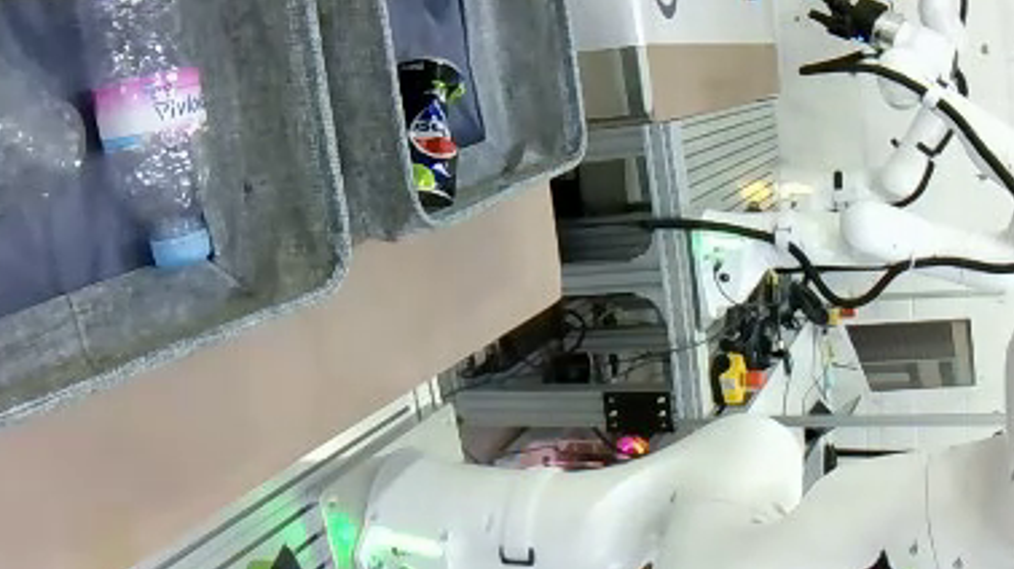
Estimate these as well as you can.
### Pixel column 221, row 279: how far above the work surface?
around 1.6 cm

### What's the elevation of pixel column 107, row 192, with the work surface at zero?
around 0.0 cm

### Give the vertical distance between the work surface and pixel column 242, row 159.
around 2.0 cm

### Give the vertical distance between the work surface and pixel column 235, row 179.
around 1.6 cm

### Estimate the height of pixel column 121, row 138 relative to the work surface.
around 4.4 cm

